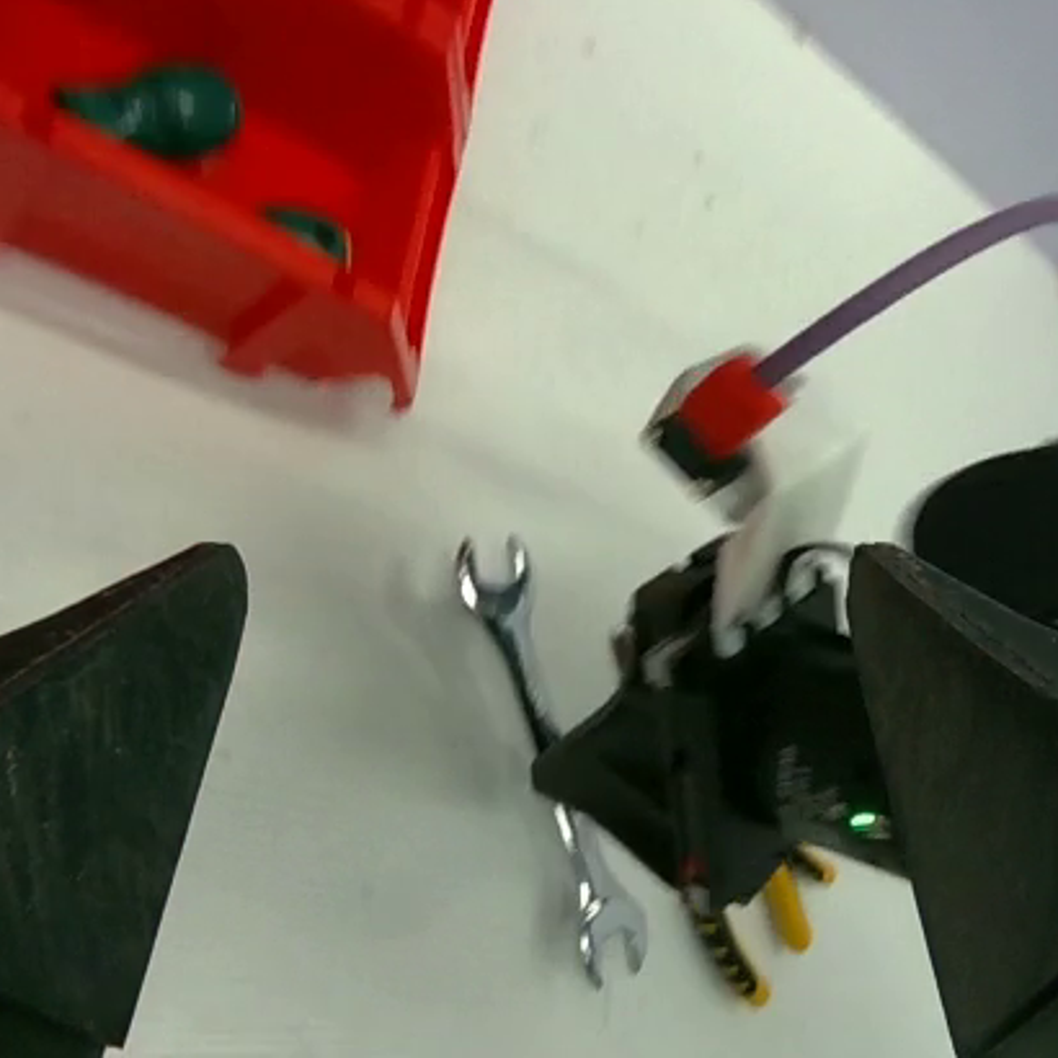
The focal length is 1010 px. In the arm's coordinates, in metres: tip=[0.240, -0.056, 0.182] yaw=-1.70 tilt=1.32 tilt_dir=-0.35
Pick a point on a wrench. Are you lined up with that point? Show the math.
Wrench: at (519, 661)
Going straight down, the gripper lands at: (104, 690)
Gap right in the image ≈ 0.145 m
Gap up in the image ≈ 0.022 m
Image right, in the arm's axes = (cos(yaw), sin(yaw)) = (cos(-1.70), sin(-1.70)) = (-0.129, -0.992)
Image up, in the arm's axes = (-sin(yaw), cos(yaw)) = (0.992, -0.129)
Move = gap right × image right + gap up × image up = 0.145 × (-0.129, -0.992) + 0.022 × (0.992, -0.129) = (0.003, -0.147) m
New position = tip + move = (0.240, -0.056) + (0.003, -0.147) = (0.243, -0.203) m
Length of the move = √(0.003² + (-0.147)²) = 0.147 m
Lined up (within 0.02 m)? 0.147 ≥ 0.02, so no
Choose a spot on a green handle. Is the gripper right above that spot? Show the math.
Green handle: at (163, 104)
Going straight down, the gripper lands at: (104, 690)
Gap right in the image ≈ -0.020 m, ignoring height (the point only appears right of the landing spot because of the viewpoint)
Gap up in the image ≈ 0.182 m
Image right, in the arm's axes = (cos(yaw), sin(yaw)) = (cos(-1.70), sin(-1.70)) = (-0.129, -0.992)
Image up, in the arm's axes = (-sin(yaw), cos(yaw)) = (0.992, -0.129)
Move = gap right × image right + gap up × image up = -0.020 × (-0.129, -0.992) + 0.182 × (0.992, -0.129) = (0.183, -0.004) m
New position = tip + move = (0.240, -0.056) + (0.183, -0.004) = (0.423, -0.060) m
Length of the move = √(0.183² + (-0.004)²) = 0.183 m
Lined up (within 0.02 m)? 0.183 ≥ 0.02, so no
